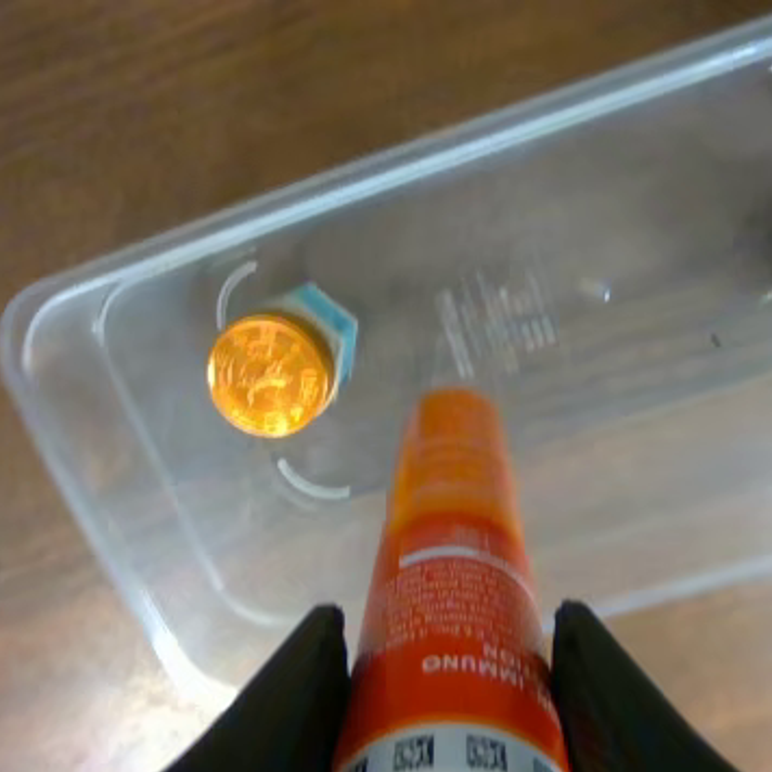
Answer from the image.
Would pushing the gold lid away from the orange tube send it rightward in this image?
No
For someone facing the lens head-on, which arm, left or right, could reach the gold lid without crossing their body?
Right
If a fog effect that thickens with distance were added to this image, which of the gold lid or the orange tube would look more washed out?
The gold lid
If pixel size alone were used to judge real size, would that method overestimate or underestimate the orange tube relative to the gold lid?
Overestimate
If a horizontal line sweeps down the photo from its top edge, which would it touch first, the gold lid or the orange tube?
The gold lid
